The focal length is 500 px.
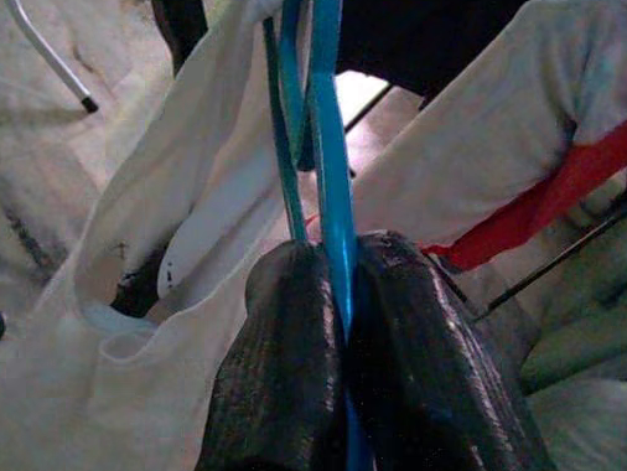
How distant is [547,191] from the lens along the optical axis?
688mm

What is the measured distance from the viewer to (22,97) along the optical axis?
887mm

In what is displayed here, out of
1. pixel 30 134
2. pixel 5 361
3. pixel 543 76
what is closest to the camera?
pixel 543 76

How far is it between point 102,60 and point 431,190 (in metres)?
0.773

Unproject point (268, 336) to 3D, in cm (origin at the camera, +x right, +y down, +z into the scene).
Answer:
(-0.6, 1.3, 6.4)

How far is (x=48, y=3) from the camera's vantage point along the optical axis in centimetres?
102.4

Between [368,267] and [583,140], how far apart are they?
646 millimetres

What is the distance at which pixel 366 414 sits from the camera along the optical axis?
69 millimetres

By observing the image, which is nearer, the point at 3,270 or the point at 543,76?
the point at 543,76

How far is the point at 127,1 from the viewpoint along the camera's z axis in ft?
3.763

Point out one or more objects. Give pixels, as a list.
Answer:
- hanger (328, 108)
- white cloth (154, 295)

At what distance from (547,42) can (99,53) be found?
890mm

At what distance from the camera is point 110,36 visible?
1063mm

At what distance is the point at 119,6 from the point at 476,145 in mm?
944

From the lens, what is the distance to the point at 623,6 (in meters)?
0.495

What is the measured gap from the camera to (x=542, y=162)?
2.155 feet

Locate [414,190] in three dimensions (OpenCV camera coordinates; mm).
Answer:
(131, -58, 641)

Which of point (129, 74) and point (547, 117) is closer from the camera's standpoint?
point (547, 117)
